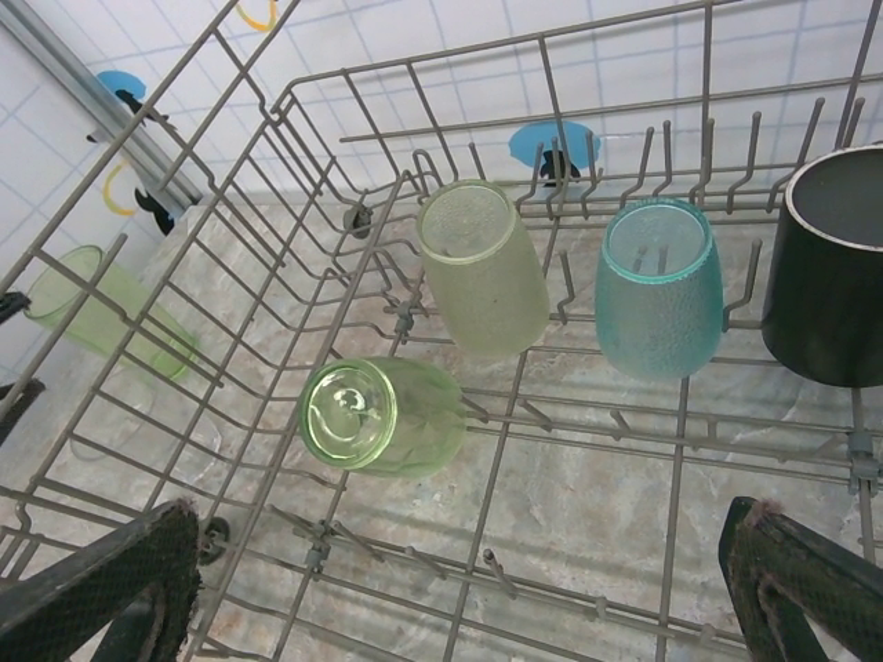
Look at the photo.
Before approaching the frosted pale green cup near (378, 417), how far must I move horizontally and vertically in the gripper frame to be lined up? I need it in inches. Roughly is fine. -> 2 inches to the left, then 4 inches down
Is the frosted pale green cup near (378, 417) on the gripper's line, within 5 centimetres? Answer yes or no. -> No
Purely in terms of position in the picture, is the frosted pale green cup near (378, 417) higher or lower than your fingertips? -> Higher
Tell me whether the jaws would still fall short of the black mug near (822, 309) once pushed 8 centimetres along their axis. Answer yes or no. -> Yes
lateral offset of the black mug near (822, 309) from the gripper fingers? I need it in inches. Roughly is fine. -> 7 inches to the right
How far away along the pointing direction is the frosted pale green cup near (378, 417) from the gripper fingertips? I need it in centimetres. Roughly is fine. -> 18 centimetres
